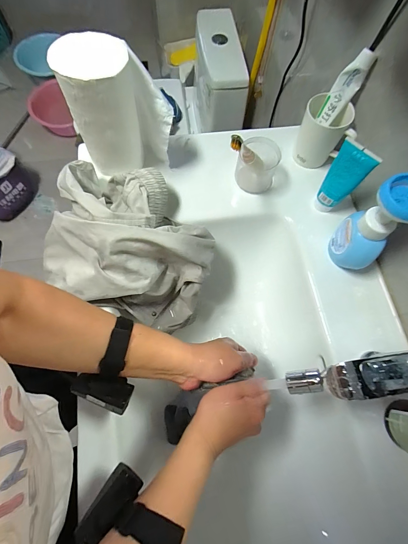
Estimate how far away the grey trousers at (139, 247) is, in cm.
45.6
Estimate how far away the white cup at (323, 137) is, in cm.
52.7
